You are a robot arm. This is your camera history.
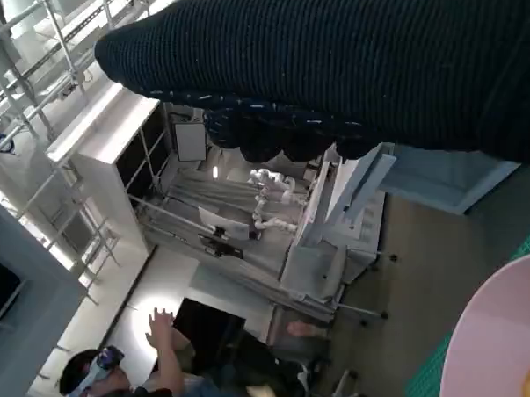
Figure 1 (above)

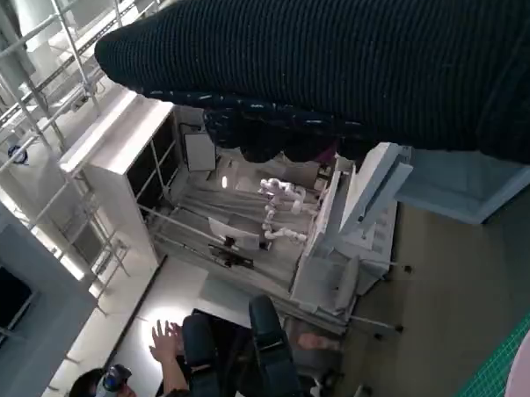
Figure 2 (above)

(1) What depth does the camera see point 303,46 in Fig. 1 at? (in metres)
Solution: 0.08
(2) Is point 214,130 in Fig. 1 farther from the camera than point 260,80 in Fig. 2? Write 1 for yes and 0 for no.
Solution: 1
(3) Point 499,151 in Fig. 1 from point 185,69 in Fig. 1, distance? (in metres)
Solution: 0.07
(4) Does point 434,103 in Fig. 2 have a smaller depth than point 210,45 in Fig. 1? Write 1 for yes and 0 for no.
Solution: 1
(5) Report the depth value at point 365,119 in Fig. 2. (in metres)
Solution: 0.07
